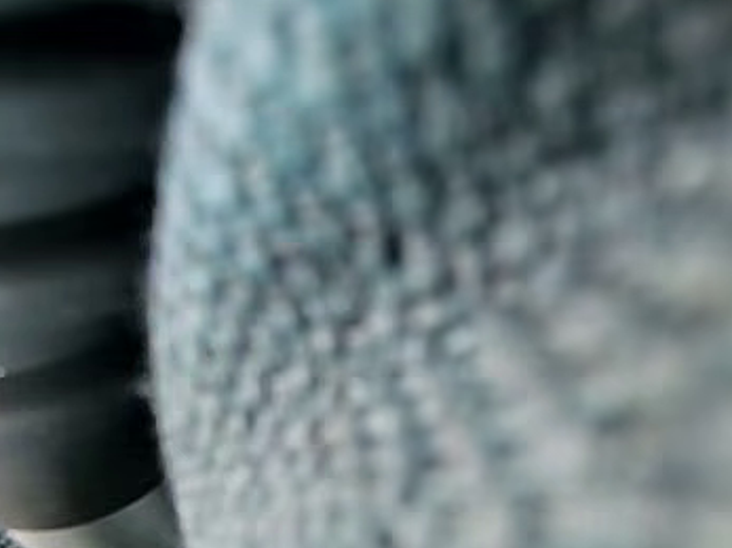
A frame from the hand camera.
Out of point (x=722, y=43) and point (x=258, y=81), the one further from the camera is point (x=722, y=43).
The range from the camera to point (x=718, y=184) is 0.076 m.
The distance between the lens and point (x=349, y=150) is 0.044 m.
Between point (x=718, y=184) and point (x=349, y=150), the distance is 0.052 m.
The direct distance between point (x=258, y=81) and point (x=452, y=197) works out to 0.015 m.
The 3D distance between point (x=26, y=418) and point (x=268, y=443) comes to 0.033 m.
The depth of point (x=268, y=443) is 0.053 m.
